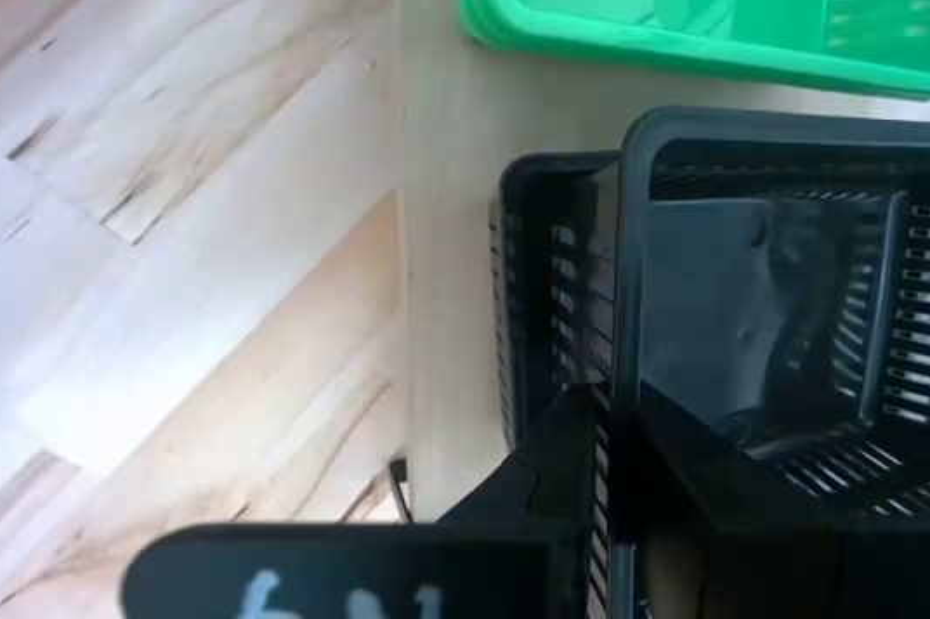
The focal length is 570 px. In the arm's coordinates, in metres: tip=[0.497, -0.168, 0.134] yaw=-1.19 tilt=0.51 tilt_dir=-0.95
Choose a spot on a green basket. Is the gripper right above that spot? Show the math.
Green basket: at (899, 45)
Where the gripper would land: (502, 343)
Gap right in the image ~ 0.134 m
Gap up in the image ~ 0.083 m
Image right, in the arm's axes = (cos(yaw), sin(yaw)) = (cos(-1.19), sin(-1.19)) = (0.372, -0.928)
Image up, in the arm's axes = (-sin(yaw), cos(yaw)) = (0.928, 0.372)
Move = gap right * image right + gap up * image up = 0.134 * (0.372, -0.928) + 0.083 * (0.928, 0.372) = (0.127, -0.093) m
Goal = tip + move = (0.497, -0.168) + (0.127, -0.093) = (0.624, -0.261) m
Distance to move = sqrt(0.127**2 + (-0.093)**2) = 0.157 m
Lined up (within 0.02 m)? 0.157 >= 0.02, so no
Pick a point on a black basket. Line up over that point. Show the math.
Black basket: at (814, 274)
Where the gripper would land: (502, 343)
Gap right in the image ~ 0.121 m
Gap up in the image ~ 0.009 m
Image right, in the arm's axes = (cos(yaw), sin(yaw)) = (cos(-1.19), sin(-1.19)) = (0.372, -0.928)
Image up, in the arm's axes = (-sin(yaw), cos(yaw)) = (0.928, 0.372)
Move = gap right * image right + gap up * image up = 0.121 * (0.372, -0.928) + 0.009 * (0.928, 0.372) = (0.053, -0.109) m
Goal = tip + move = (0.497, -0.168) + (0.053, -0.109) = (0.550, -0.277) m
Distance to move = sqrt(0.053**2 + (-0.109)**2) = 0.121 m
Lined up already (within 0.02 m)? 0.121 >= 0.02, so no
